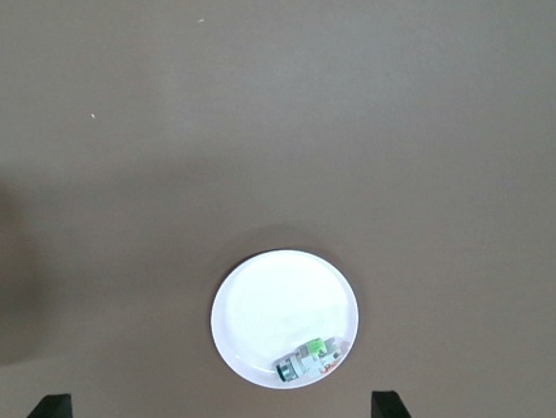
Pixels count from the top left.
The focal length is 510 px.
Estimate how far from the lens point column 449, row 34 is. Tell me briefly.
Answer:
I'd say 59.9 centimetres.
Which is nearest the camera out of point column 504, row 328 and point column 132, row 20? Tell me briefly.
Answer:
The nearer one is point column 132, row 20.
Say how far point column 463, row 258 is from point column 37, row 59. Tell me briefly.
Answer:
Estimated: 57.0 centimetres.
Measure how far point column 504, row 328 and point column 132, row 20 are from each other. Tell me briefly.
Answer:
I'd say 60.1 centimetres.
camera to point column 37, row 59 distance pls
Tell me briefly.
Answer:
Point column 37, row 59 sits about 57.3 centimetres away.
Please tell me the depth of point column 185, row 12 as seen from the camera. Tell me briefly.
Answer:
Maybe 57.5 centimetres.
